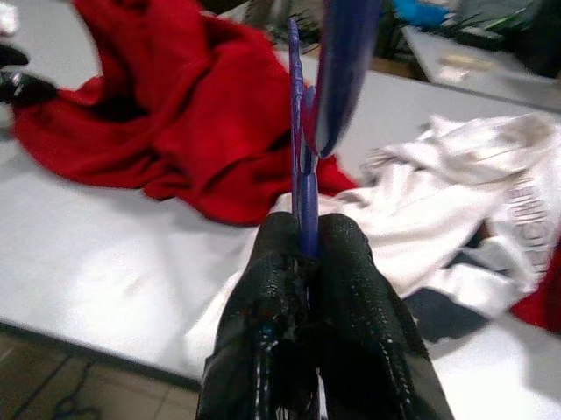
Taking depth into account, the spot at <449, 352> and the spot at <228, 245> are 16.2 centimeters apart.
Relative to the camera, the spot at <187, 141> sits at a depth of 26.9 centimeters.
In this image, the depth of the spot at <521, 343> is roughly 23.4 centimeters.
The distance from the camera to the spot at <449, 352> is 21.8 centimeters.
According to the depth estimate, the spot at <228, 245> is 26.5 centimeters from the camera.
